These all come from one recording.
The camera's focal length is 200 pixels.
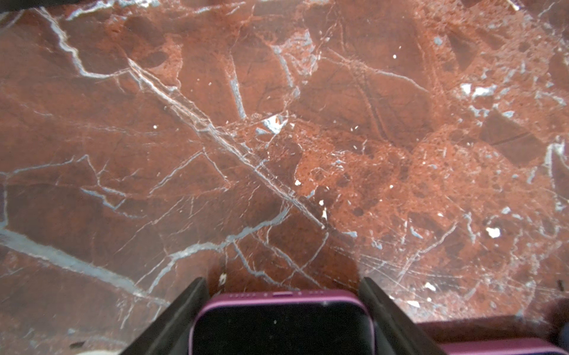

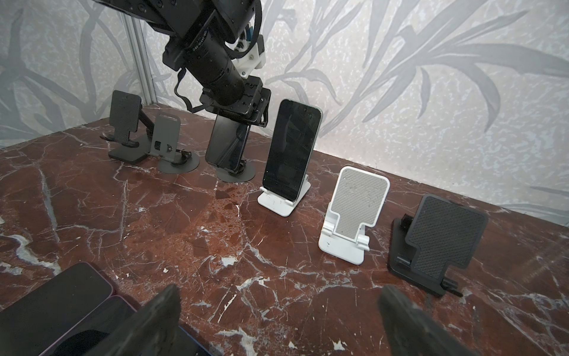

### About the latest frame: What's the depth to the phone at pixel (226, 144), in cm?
37.9 centimeters.

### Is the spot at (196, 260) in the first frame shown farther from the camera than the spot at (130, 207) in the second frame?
No.

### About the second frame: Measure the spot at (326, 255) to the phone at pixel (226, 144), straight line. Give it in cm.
25.1 centimeters.

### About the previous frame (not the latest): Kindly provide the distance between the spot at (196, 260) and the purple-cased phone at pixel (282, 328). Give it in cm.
5.2 centimeters.

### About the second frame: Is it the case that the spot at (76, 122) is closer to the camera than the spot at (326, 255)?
No.

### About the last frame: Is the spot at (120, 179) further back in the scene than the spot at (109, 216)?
Yes.

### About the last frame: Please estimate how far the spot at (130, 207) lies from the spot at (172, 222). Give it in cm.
8.2 centimeters.

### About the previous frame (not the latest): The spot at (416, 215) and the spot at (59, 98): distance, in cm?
20.5 centimeters.

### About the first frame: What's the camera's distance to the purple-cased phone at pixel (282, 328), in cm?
7.7 centimeters.

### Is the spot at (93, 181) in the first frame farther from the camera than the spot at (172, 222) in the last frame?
No.

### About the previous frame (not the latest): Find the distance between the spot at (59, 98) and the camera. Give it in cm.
11.3 centimeters.

